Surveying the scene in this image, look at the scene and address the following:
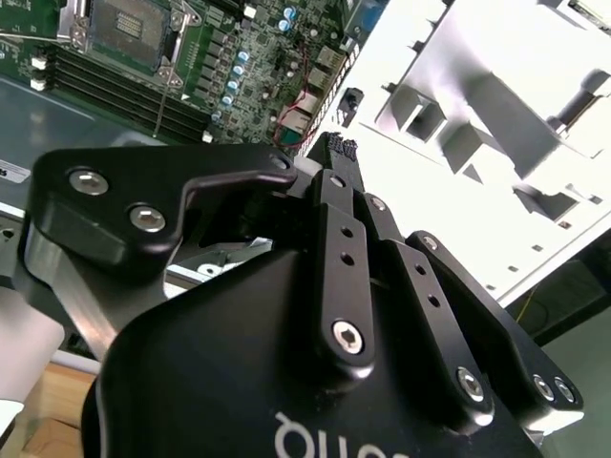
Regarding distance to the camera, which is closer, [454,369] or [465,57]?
[454,369]

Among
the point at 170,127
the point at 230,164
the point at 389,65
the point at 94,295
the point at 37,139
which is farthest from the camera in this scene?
the point at 170,127

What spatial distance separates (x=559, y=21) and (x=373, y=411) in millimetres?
356

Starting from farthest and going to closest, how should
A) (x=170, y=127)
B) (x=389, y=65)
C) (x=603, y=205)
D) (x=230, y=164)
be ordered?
(x=603, y=205), (x=170, y=127), (x=389, y=65), (x=230, y=164)

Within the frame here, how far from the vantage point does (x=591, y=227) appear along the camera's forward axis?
1.404 ft

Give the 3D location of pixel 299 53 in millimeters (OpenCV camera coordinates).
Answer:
(-3, -142, 308)

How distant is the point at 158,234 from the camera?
7.3 centimetres

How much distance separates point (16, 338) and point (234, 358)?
0.45 meters

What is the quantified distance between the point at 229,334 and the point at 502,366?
0.239ft

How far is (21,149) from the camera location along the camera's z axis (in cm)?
28.4

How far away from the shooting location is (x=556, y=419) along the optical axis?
87 millimetres

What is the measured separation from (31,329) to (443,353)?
0.47m

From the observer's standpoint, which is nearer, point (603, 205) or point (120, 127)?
point (120, 127)

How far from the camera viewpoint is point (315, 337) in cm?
6.7

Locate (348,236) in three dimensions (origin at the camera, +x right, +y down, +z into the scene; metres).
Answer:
(0.012, 0.002, 0.102)

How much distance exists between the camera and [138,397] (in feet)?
0.17

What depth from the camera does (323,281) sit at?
0.258ft

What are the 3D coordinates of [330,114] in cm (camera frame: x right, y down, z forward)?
(1.3, -5.6, 18.6)

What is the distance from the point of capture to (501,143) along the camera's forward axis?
0.895 ft

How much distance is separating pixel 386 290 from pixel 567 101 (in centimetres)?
34.1

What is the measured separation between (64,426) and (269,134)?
120.7cm

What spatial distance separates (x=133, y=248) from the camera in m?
0.07

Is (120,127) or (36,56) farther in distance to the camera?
(120,127)
